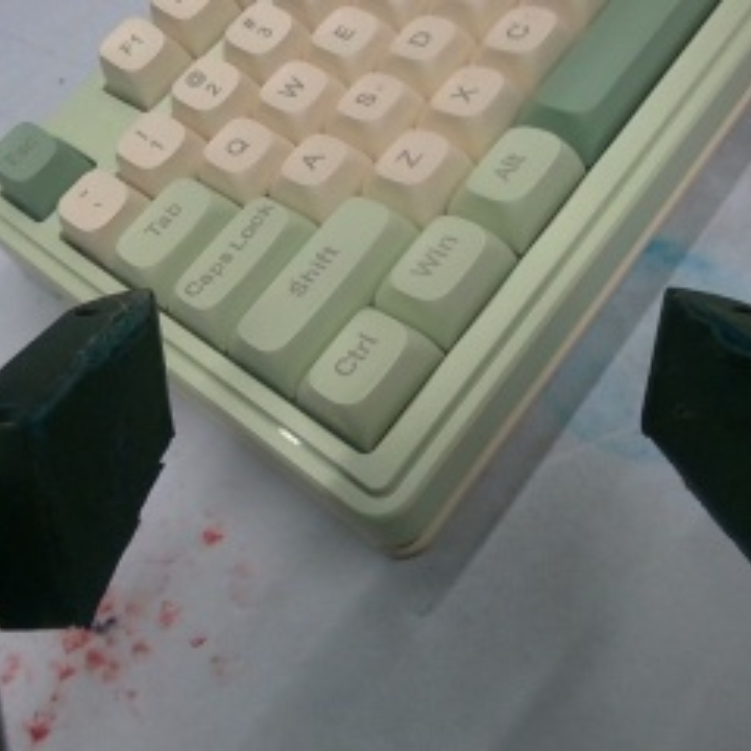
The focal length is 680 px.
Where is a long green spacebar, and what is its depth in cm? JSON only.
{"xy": [618, 57], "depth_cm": 13.2}
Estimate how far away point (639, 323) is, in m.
0.137
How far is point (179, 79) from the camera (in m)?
0.158
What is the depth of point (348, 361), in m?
0.119
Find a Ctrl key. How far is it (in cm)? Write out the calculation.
Position in the image: (380, 361)
Opposite edges: (330, 425), (406, 325)
Apparent size = √((406 - 330)² + (425 - 325)²) = 126 px
True size ≈ 2.2 cm
Depth = focal length × true size / apparent size = 680 × 2.2 / 126 = 11.9 cm
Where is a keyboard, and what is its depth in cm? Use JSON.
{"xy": [380, 179], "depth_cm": 13.4}
